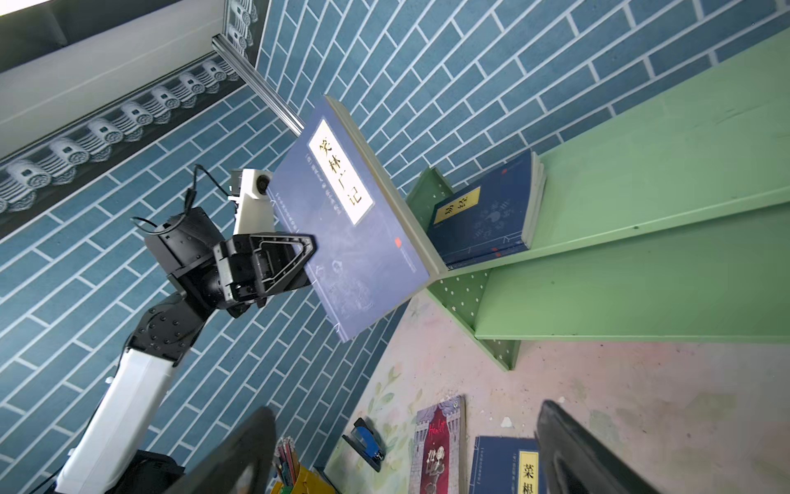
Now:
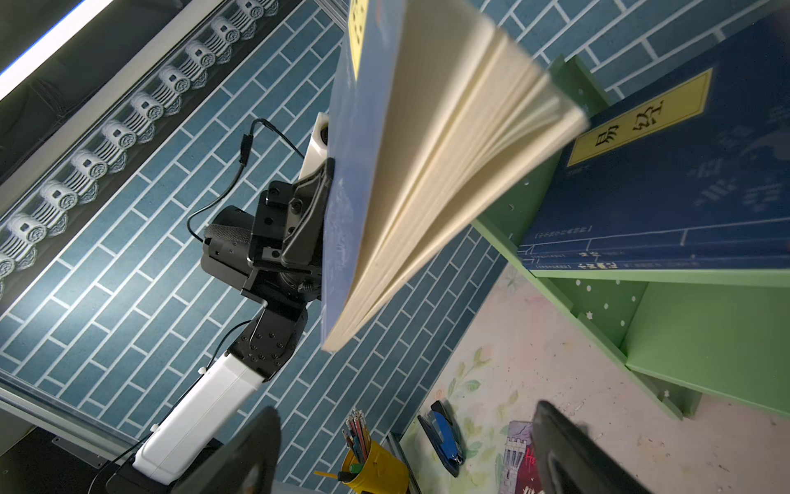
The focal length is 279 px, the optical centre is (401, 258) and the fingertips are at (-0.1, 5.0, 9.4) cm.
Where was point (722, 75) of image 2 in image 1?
[483, 189]
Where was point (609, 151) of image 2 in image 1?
[450, 217]
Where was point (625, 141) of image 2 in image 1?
[455, 212]
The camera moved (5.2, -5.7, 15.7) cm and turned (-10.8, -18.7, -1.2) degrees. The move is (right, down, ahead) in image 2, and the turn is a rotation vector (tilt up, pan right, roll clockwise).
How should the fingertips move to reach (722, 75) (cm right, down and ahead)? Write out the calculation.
Match in image 1: (483, 189)
Lens distortion: small
Corrected for the turn = (483, 189) rotated by (10.8, 18.7, 1.2) degrees = (612, 114)
Parallax in x = 612 - 722 = -110 px
Pixels from centre = 612 - 401 = 211 px
Depth = (focal length · move right - pixels from centre · move ahead) / parallax = (279 · 5.2 - 211 · 15.7) / (-110) = (1450.8 - 3312.7) / (-110) = -1861.9 / (-110) = 16.9 cm
Right of the camera ≈ 19.4 cm
Down from the camera ≈ -10.4 cm
Offset = (right, down, depth) - fingertips = (19.4, -10.4, 16.9) - (-0.1, 5.0, 9.4) = (19.5, -15.4, 7.5) cm
Would the fingertips close on that exact spot? no
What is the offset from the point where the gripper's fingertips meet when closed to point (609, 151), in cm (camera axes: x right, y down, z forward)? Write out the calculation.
Match in image 1: (450, 217)
Lens distortion: small
Corrected for the turn = (450, 217) rotated by (10.8, 18.7, 1.2) degrees = (561, 154)
Parallax in x = 561 - 609 = -48 px
Pixels from centre = 561 - 401 = 160 px
Depth = (focal length · move right - pixels from centre · move ahead) / parallax = (279 · 5.2 - 160 · 15.7) / (-48) = (1450.8 - 2512) / (-48) = -1061.2 / (-48) = 22.1 cm
Right of the camera ≈ 16.5 cm
Down from the camera ≈ -7.9 cm
Offset = (right, down, depth) - fingertips = (16.5, -7.9, 22.1) - (-0.1, 5.0, 9.4) = (16.6, -12.9, 12.7) cm
Would the fingertips close on that exact spot? no
